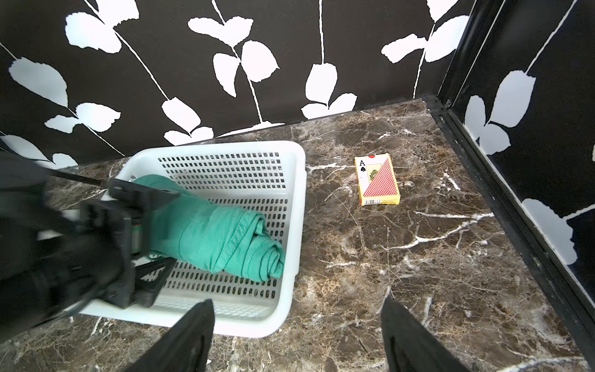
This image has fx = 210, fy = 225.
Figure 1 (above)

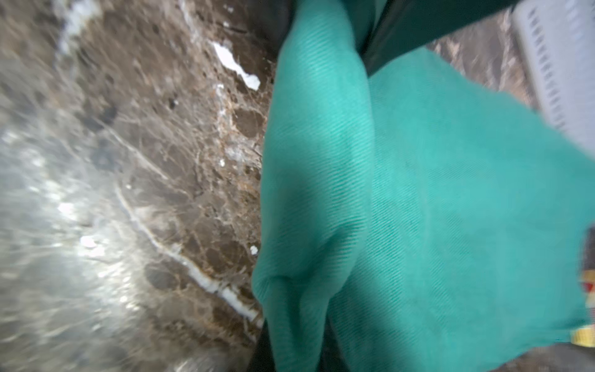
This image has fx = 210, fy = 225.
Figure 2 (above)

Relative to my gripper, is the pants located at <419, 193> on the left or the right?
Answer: right
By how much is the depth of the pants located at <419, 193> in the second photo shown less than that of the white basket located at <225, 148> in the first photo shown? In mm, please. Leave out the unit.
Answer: 240
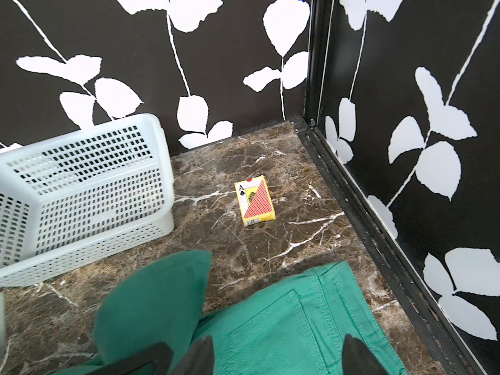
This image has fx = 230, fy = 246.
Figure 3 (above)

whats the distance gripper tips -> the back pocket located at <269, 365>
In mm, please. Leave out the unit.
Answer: 272
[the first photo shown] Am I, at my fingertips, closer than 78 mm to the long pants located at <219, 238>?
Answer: No
